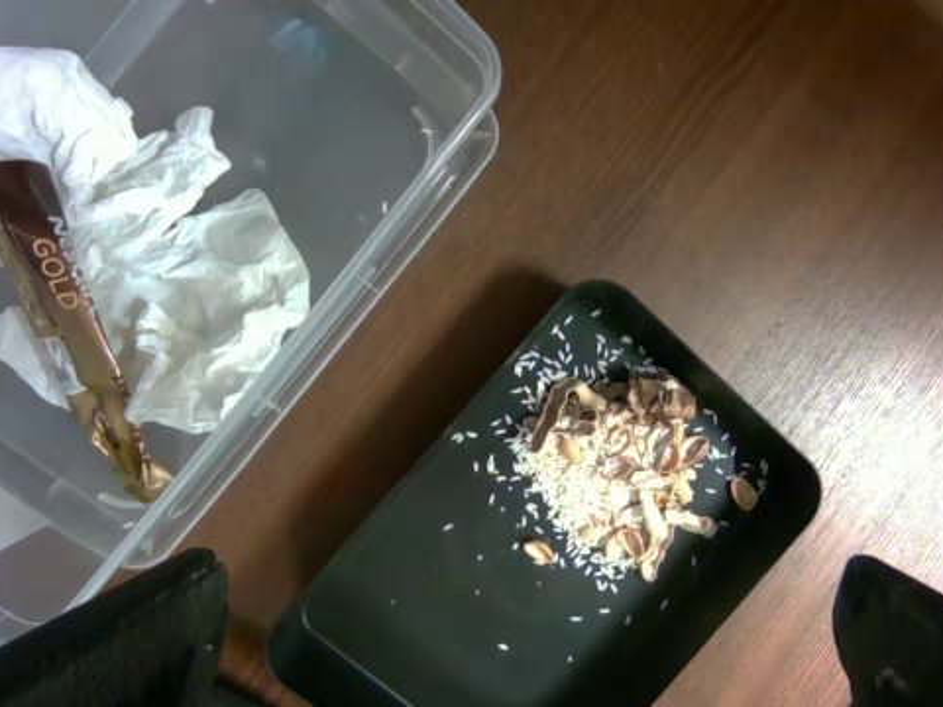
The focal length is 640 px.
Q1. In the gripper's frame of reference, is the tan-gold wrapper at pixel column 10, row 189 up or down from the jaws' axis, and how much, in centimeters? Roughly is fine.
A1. up: 2

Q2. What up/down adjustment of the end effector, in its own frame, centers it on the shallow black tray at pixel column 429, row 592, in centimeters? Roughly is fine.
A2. down: 21

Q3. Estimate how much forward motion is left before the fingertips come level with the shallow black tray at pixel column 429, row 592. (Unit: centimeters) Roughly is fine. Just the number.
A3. 21

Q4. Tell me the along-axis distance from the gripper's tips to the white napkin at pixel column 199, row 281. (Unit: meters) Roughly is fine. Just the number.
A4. 0.24

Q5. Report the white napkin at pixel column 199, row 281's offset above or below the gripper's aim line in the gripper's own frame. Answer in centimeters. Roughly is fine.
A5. down: 3

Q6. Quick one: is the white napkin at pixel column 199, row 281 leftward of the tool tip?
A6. yes

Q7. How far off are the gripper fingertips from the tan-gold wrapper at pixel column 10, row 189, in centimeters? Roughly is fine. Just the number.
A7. 31

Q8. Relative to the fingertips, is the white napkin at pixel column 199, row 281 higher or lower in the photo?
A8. higher

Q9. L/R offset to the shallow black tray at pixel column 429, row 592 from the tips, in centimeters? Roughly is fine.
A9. left: 6

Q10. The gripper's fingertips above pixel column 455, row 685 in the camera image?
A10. yes

